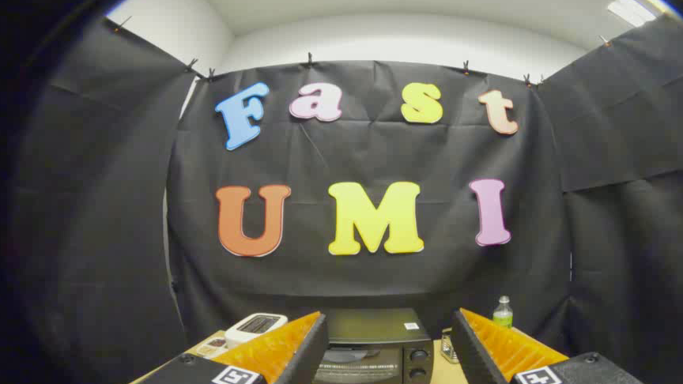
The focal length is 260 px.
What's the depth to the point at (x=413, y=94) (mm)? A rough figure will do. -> 1076
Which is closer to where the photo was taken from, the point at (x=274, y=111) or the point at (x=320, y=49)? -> point at (x=274, y=111)
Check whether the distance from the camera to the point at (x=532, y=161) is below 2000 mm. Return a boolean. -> true
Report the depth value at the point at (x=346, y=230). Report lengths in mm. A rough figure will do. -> 916
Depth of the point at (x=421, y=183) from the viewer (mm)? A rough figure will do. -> 963
